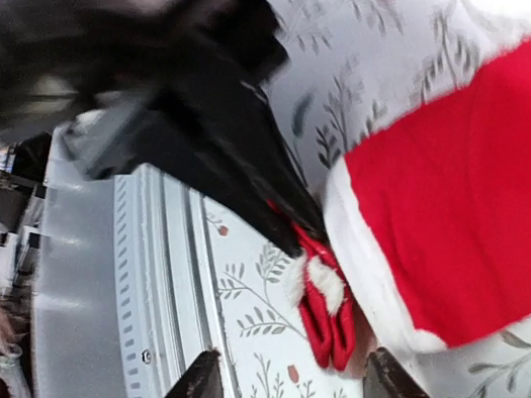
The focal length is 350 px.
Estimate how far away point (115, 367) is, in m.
0.234
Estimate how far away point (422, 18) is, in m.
0.140
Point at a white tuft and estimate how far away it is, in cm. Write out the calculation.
Position in the image: (324, 277)
Edges: (313, 257), (340, 306)
Size in the image = sqrt((340 - 313)**2 + (306 - 257)**2) = 56 px
True size ~ 2.0 cm
Distance from the camera = focal length * true size / size in the image = 350 * 2.0 / 56 = 12.5 cm
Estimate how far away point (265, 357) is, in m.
0.147
